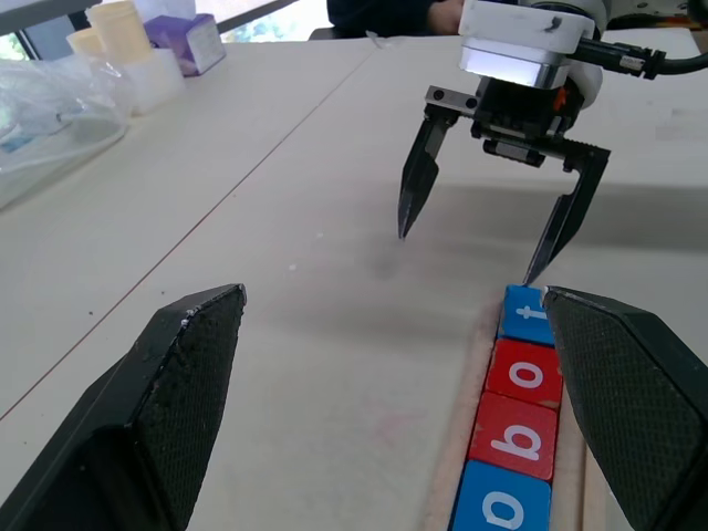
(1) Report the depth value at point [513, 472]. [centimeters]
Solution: ~17 centimeters
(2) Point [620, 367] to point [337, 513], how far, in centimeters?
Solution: ~13 centimeters
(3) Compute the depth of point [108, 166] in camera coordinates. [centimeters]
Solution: ~43 centimeters
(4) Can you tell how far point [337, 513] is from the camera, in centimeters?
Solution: ~17 centimeters
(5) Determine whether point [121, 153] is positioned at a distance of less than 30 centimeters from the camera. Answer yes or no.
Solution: no
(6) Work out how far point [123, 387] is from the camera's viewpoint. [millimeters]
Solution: ~60 millimeters
